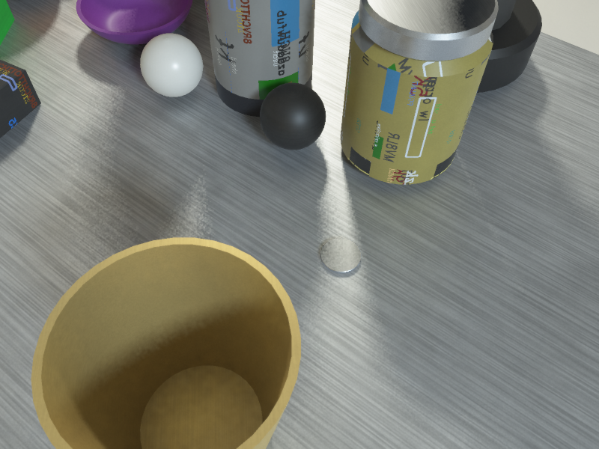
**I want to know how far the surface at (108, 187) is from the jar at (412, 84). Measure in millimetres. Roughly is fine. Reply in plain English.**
Straight line: 183 millimeters.

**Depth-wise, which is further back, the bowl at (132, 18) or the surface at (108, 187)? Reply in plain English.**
The farther one is the bowl at (132, 18).

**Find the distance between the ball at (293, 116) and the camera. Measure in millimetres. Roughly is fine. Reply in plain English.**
About 319 millimeters.

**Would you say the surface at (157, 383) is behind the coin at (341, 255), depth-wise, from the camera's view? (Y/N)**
N

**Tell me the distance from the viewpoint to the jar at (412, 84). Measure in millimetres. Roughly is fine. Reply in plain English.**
Roughly 268 millimeters from the viewpoint.

